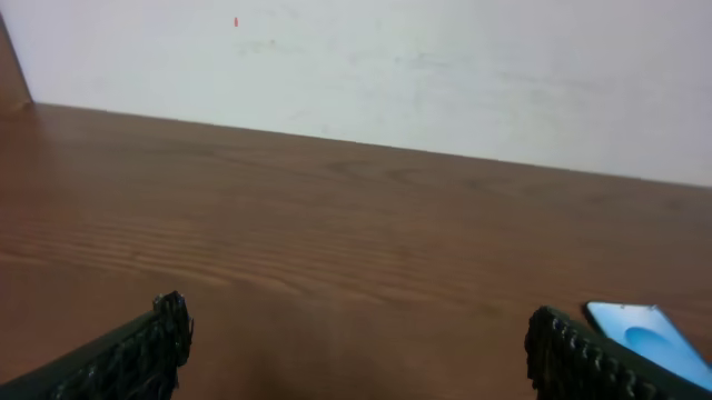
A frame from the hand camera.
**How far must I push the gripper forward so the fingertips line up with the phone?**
roughly 0.168 m

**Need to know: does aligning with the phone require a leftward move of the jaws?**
no

